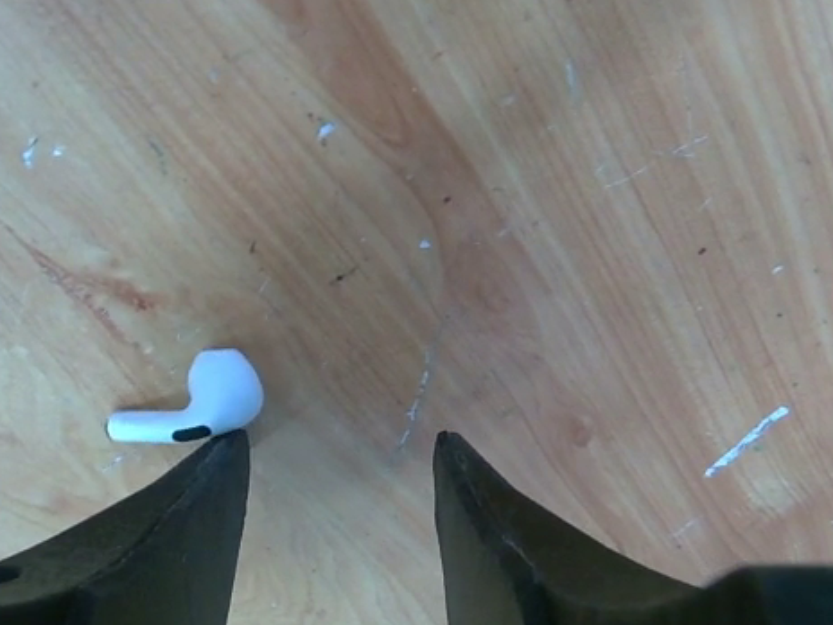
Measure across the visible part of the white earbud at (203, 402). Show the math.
Physical size ~ 2.8 cm
Opposite edges: (145, 442), (253, 368)
Apparent size = sqrt((253 - 145)**2 + (442 - 368)**2) = 131 px
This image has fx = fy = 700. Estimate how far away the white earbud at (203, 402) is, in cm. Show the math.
Depth = focal length * physical size / apparent size = 700 * 2.8 / 131 = 15.0 cm
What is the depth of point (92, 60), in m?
0.11
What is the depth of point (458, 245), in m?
0.14
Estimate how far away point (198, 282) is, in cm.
13.5
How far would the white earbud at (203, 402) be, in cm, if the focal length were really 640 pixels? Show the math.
Depth = focal length * physical size / apparent size = 640 * 2.8 / 131 = 13.7 cm
